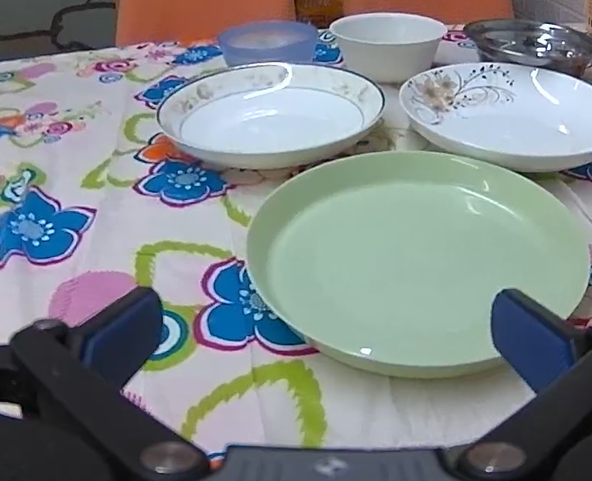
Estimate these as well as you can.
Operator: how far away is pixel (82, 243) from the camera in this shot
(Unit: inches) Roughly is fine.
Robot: 13 inches
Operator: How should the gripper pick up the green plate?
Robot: Grip it gently by the rim and keep it level.
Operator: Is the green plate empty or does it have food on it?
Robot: It is empty.
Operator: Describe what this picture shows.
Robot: A gripper is in front of a table with a colourful flowered cloth, on which several plates and bowls are set out.
